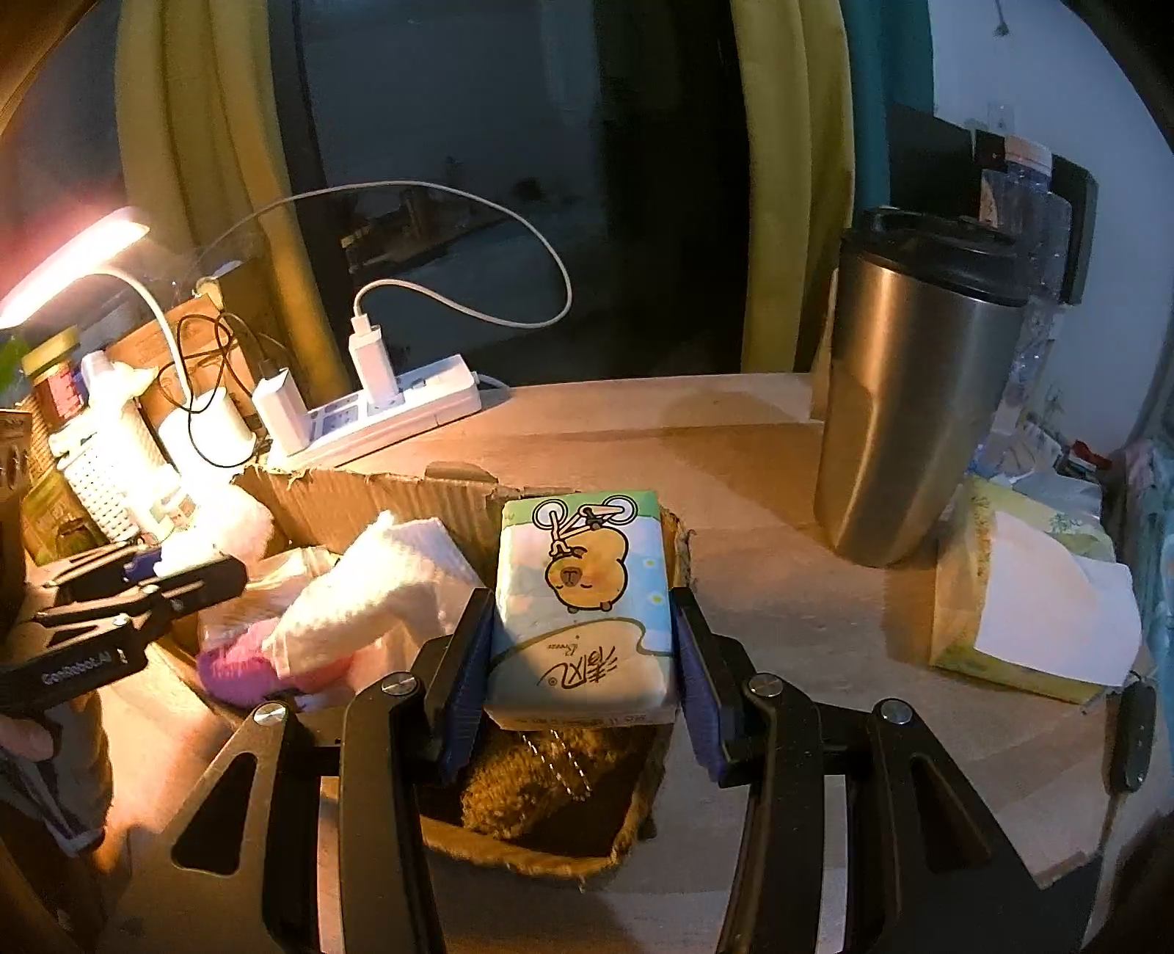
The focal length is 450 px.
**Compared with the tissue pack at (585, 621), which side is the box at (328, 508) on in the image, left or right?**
left

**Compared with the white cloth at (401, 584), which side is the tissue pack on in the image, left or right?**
right

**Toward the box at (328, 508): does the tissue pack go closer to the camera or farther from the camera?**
farther

